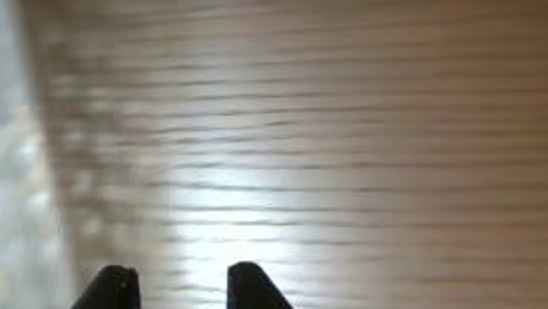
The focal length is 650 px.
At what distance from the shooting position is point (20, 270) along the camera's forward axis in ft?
0.566

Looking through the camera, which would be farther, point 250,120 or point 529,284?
point 529,284

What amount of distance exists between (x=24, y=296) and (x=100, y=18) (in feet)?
0.271

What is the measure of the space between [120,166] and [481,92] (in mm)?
88

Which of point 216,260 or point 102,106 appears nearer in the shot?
point 102,106

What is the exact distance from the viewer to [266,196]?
0.549 ft

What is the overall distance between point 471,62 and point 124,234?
9.6 centimetres

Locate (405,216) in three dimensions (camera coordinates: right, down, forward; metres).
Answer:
(0.032, 0.015, 0.170)

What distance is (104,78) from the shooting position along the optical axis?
152 mm

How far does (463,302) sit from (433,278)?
11 millimetres

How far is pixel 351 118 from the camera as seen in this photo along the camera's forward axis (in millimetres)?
158

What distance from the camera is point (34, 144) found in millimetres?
159

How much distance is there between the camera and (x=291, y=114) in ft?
0.517

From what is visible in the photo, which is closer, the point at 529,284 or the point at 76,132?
the point at 76,132

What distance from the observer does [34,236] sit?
0.168 metres

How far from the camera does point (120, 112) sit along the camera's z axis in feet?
0.513

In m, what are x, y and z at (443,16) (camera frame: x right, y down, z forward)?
(0.037, -0.031, 0.147)

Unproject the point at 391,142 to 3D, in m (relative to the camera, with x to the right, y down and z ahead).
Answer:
(0.027, -0.003, 0.161)

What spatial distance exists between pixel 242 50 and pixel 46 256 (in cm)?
7.8

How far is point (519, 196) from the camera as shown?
0.168 metres
